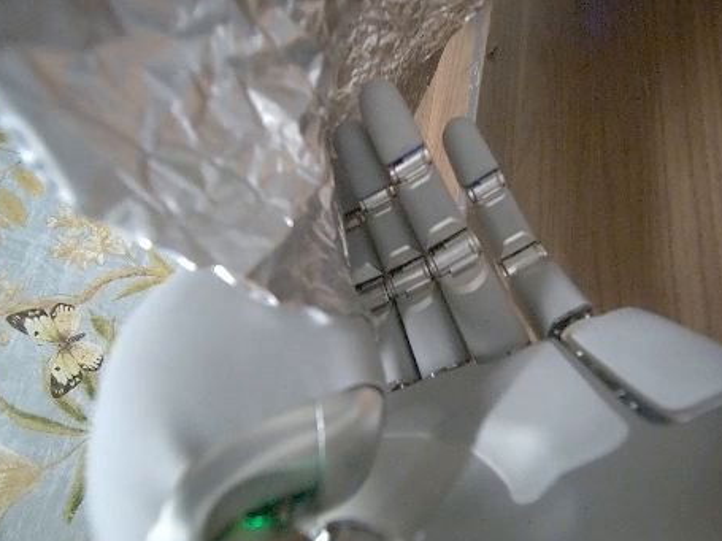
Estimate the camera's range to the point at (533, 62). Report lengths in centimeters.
33.9 cm
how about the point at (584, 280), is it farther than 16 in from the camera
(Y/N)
N
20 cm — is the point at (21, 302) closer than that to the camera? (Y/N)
N
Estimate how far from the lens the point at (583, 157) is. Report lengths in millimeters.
261 mm
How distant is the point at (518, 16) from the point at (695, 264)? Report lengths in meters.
0.328 m
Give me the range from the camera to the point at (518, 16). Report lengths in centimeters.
38.0 cm
